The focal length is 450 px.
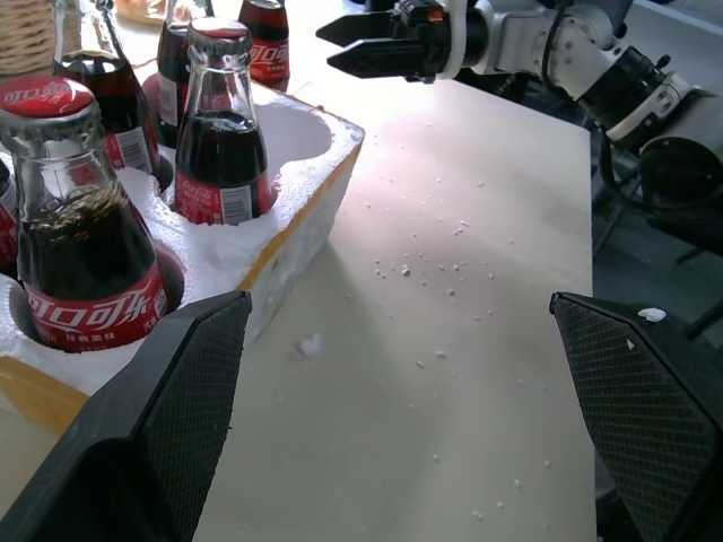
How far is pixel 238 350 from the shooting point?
9.6cm

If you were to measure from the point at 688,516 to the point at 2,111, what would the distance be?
183mm

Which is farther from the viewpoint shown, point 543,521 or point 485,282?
point 485,282

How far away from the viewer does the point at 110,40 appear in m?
0.223

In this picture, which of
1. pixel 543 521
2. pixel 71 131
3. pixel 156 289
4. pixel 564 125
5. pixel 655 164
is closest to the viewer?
pixel 71 131

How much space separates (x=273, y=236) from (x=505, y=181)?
0.367 metres

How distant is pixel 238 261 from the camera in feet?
0.725

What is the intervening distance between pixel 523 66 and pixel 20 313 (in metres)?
0.391

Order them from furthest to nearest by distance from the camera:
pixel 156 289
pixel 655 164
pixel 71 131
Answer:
pixel 655 164
pixel 156 289
pixel 71 131

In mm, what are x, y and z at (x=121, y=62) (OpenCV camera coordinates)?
(-125, -109, 229)

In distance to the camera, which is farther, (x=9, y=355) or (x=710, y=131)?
(x=710, y=131)

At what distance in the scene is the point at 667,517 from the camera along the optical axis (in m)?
0.065

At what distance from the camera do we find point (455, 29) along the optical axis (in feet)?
1.137

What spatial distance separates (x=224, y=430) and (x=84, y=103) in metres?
0.115

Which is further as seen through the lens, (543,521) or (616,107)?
(616,107)

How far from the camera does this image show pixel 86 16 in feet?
0.698

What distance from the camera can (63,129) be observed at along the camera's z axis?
132mm

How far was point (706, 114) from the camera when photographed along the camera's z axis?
1.075 ft

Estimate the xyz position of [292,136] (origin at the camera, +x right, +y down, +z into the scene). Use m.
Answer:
(-0.049, -0.097, 0.317)

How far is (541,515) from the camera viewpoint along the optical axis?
25.8 centimetres

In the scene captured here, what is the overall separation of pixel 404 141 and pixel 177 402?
0.501m

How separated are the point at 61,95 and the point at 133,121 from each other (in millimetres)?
115

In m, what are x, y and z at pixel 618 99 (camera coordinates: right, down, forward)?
(0.205, -0.137, 0.351)
